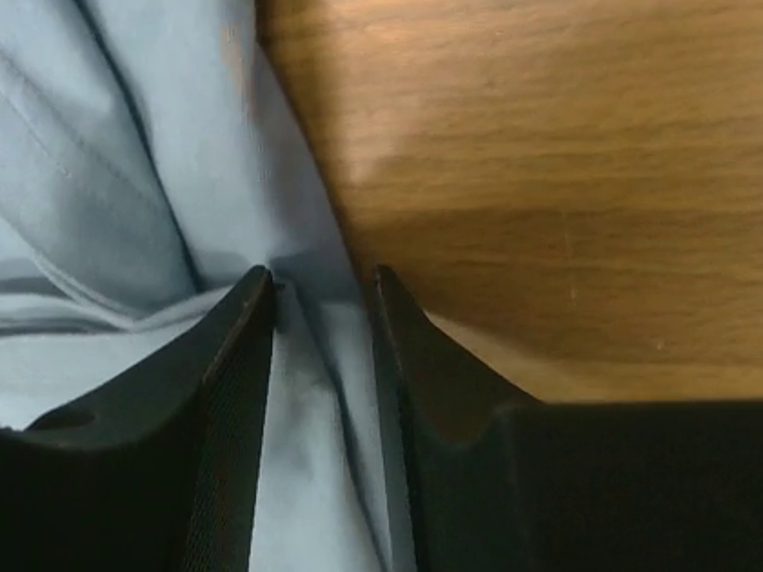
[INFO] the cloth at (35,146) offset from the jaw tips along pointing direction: 2.5 cm.
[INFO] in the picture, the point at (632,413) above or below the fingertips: Below.
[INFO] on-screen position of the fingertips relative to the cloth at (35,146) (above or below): Below.
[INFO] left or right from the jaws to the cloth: Left.
